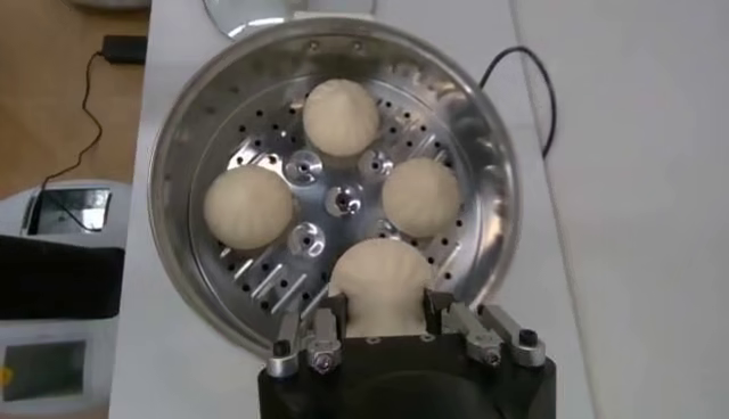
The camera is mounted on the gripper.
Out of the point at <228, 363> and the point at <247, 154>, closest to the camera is the point at <247, 154>.
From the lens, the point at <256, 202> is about 12 inches away.
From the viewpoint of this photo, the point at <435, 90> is 14 inches away.
